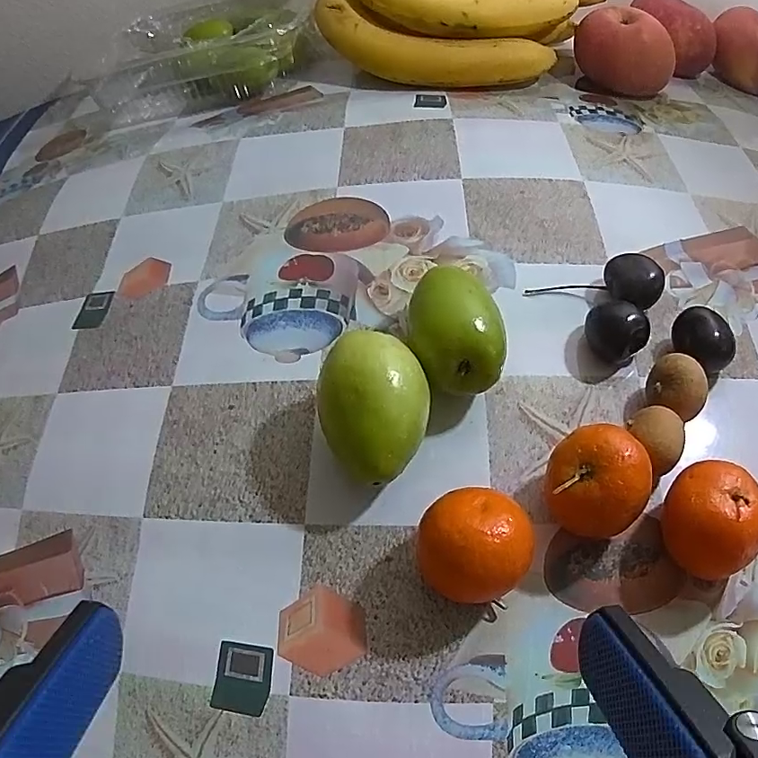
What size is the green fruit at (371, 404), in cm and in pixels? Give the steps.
Real span ≈ 5.0 cm
Opposite edges: (357, 478), (386, 334)
Span in the image = √((386 - 357)² + (478 - 334)²) = 147 px
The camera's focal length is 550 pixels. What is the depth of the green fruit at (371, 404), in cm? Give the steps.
Distance = focal length × real span / span in the image = 550 × 5.0 / 147 = 18.7 cm
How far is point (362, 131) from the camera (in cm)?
29.7
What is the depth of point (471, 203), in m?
0.257
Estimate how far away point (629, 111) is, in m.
0.283
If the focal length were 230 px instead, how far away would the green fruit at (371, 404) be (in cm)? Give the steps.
Distance = focal length × real span / span in the image = 230 × 5.0 / 147 = 7.8 cm
